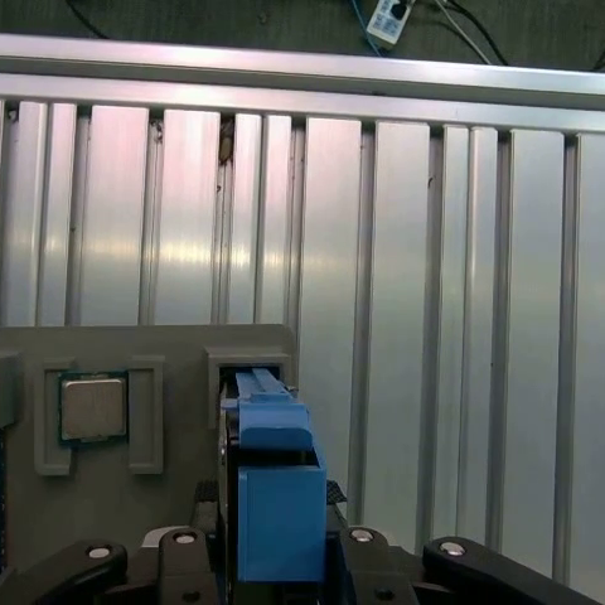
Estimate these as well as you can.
The camera's distance to the small square silver chip at (93,400) comes out to 0.255 m.
The physical width of the small square silver chip at (93,400) comes out to 0.031 m.
